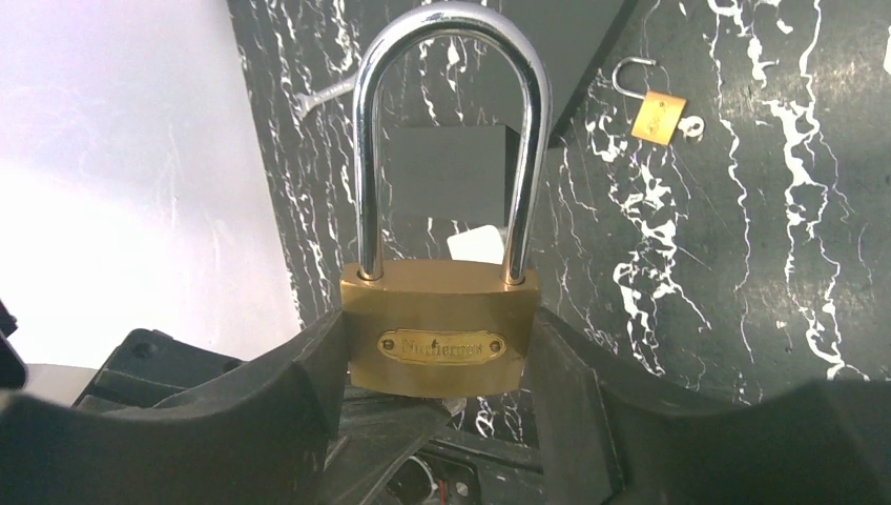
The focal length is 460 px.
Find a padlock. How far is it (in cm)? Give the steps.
Pixel: (437, 315)
Edge pixels: (355, 194), (532, 205)
Size in the image = sqrt((532 - 355)^2 + (205 - 194)^2) = 177 px
Real size ≈ 4.6 cm
Depth = focal length * real size / size in the image = 460 * 4.6 / 177 = 12.0 cm
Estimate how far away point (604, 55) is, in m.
0.380
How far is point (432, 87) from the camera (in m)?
0.507
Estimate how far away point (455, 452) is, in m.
0.619
